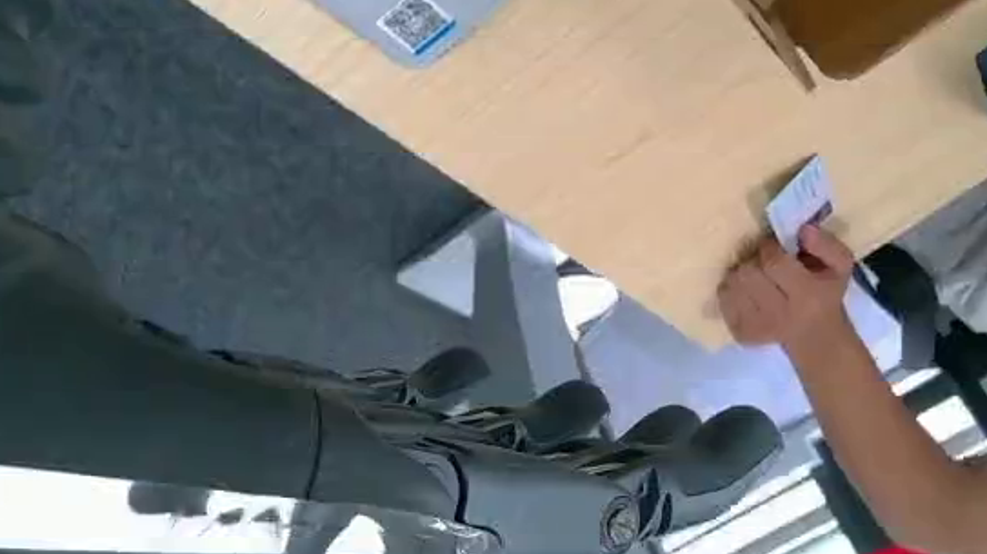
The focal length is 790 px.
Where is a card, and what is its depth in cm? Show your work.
Pixel: (798, 204)
Edge pixels: (774, 237), (827, 175)
Span in pixels = √((827 − 774)² + (237 − 175)²) = 82 px
Real span ≈ 5.8 cm
Depth = focal length × real span / span in pixels = 790 × 5.8 / 82 = 55.9 cm
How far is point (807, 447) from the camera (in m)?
3.760
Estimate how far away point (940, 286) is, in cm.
104.4
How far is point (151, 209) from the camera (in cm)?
134.5
